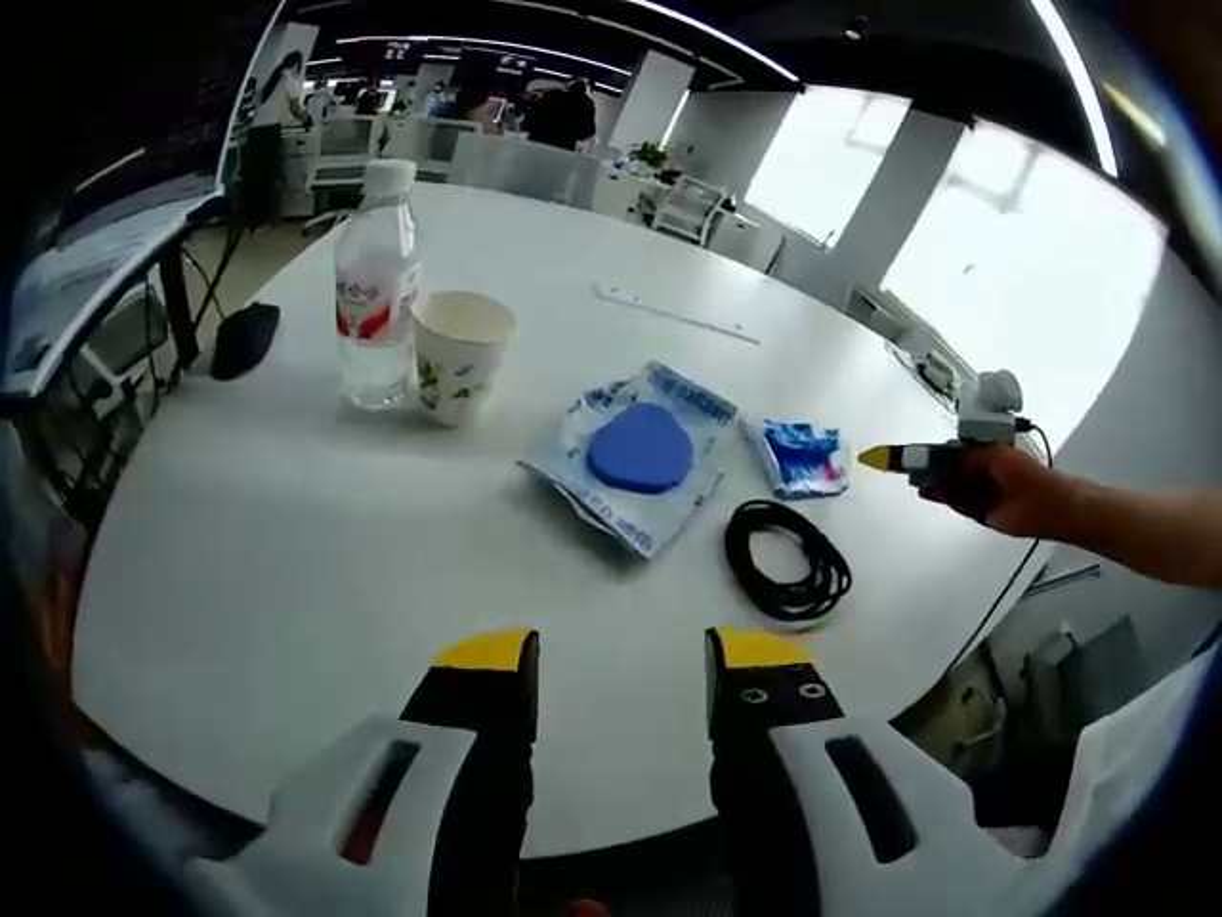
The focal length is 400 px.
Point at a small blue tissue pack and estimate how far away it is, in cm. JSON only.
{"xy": [631, 495], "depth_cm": 28.4}
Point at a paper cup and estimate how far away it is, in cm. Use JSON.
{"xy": [447, 339], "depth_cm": 21.7}
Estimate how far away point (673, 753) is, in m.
0.170
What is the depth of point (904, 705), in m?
0.225
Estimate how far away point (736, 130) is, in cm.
378.9
